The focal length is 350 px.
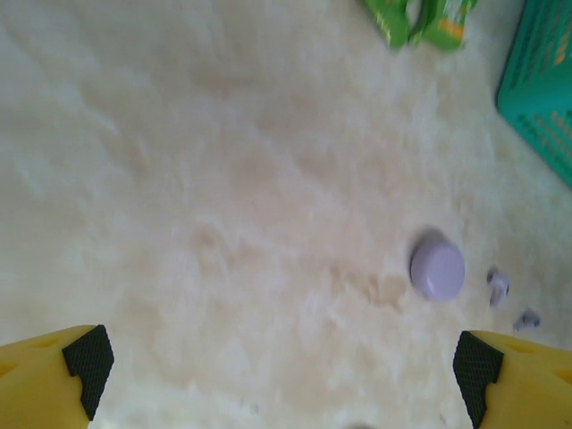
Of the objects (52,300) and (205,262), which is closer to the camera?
(52,300)

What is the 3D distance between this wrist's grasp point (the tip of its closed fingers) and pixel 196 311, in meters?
0.122

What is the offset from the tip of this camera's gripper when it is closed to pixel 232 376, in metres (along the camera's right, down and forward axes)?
(-0.029, 0.062, 0.118)

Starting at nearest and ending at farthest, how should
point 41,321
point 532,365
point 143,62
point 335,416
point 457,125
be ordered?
1. point 532,365
2. point 41,321
3. point 143,62
4. point 335,416
5. point 457,125

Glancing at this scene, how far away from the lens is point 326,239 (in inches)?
9.70

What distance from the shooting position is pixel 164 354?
0.638 feet

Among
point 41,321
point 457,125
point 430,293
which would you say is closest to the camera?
point 41,321

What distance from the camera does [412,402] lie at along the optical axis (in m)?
0.280

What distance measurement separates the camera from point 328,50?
25.2 centimetres

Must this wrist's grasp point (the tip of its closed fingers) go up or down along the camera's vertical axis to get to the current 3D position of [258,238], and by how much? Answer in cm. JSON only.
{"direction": "up", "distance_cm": 2.1}

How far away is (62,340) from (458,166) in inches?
12.72

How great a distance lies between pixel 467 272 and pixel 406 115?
15.1cm

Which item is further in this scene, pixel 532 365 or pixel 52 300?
pixel 52 300

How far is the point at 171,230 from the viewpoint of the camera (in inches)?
7.80

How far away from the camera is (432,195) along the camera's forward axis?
0.973 feet

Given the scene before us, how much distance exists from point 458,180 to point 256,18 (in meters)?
0.218

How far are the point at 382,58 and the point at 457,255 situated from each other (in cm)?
16.7

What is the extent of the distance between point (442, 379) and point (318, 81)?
10.39 inches

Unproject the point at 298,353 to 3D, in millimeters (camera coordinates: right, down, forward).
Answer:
(13, 91, 234)

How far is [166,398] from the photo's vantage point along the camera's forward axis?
0.194 m

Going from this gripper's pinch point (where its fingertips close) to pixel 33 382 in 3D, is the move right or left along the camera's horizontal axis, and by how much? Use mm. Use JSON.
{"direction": "left", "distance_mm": 48}

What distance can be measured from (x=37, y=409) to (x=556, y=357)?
108 mm

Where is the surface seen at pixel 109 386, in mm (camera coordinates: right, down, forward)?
(-88, 88, 181)

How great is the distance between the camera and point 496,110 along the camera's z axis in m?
0.342

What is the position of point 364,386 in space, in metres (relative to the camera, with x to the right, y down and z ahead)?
(0.062, 0.125, 0.258)

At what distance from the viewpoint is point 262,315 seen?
0.729 feet

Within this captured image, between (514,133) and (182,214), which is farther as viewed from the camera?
(514,133)
